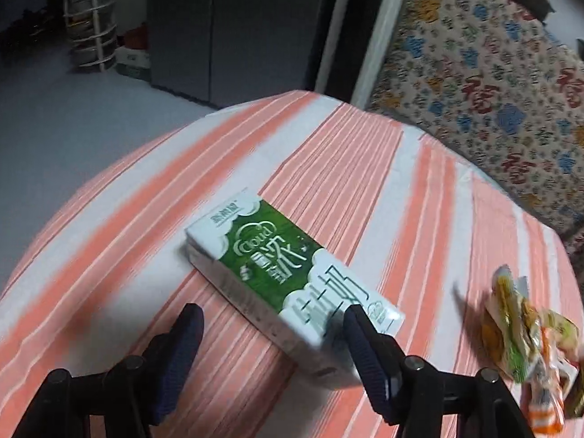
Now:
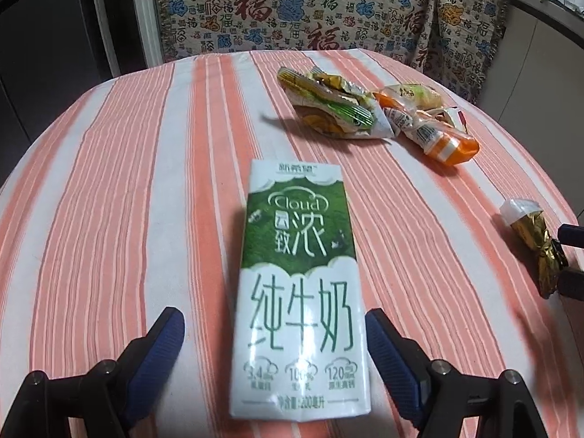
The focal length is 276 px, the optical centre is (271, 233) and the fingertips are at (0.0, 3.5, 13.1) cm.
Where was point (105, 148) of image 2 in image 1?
[306, 194]
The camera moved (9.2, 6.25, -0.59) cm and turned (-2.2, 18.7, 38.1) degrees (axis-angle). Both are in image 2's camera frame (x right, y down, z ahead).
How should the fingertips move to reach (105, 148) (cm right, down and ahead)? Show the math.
In image 1: (306, 194)
Lens distortion: too large to triangulate
Depth by eye ≈ 21.4 cm
Right of the camera ≈ -15.6 cm
Down from the camera ≈ -8.0 cm
From the fingertips = (right, down, depth) - fingertips = (-15.6, -8.0, 21.4) - (0.0, 3.5, 13.1) = (-15.6, -11.5, 8.3) cm
Between the fingers? no
